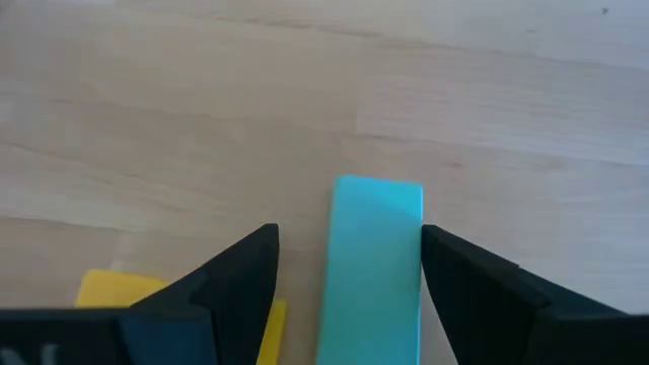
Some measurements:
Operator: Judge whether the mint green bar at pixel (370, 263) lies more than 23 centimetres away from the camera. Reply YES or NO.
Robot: NO
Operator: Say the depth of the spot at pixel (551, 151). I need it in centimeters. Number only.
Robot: 12.9
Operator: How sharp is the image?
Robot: Slightly blurry and soft
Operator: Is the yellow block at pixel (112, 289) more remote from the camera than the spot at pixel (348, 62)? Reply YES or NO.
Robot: NO
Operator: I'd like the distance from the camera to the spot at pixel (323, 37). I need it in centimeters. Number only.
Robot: 14.1
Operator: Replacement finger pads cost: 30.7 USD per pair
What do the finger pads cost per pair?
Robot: The finger pads cost 30.7 USD per pair.
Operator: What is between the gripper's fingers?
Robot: A turquoise rectangular block is between the gripper's fingers.
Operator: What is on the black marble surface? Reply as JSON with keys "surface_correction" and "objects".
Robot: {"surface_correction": "the surface is light wood, not black marble", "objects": ["turquoise block", "yellow object"]}
